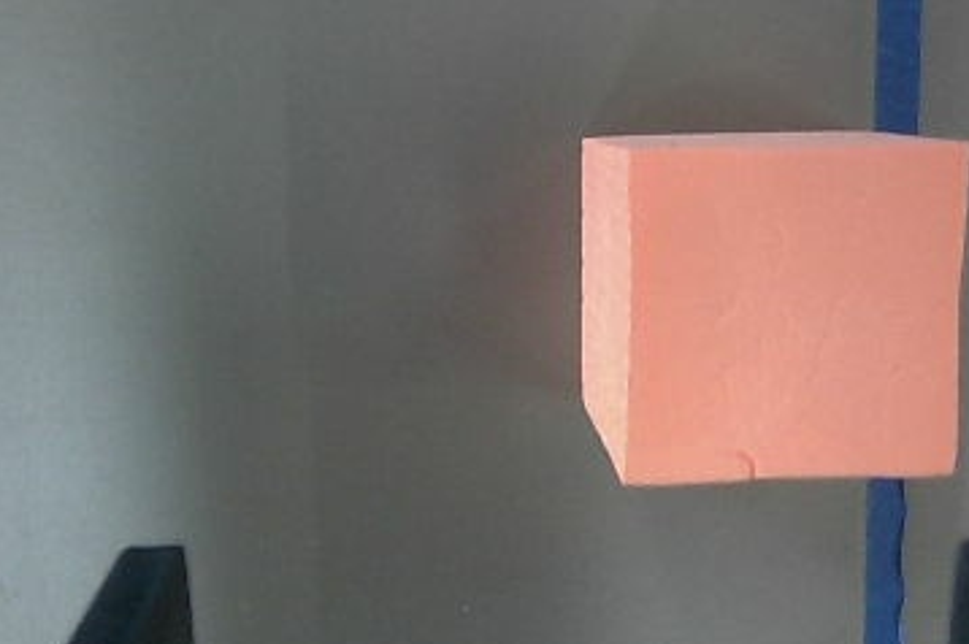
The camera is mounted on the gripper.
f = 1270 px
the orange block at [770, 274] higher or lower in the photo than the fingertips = higher
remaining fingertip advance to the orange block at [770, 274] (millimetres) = 72
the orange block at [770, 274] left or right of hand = right
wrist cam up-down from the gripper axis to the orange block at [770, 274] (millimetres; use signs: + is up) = +24
